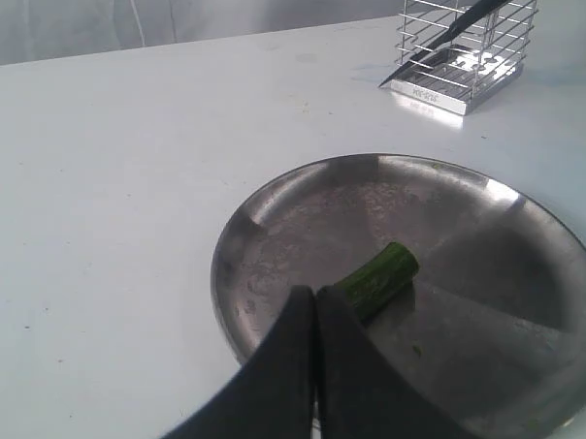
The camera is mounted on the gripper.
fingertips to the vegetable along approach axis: 163 mm
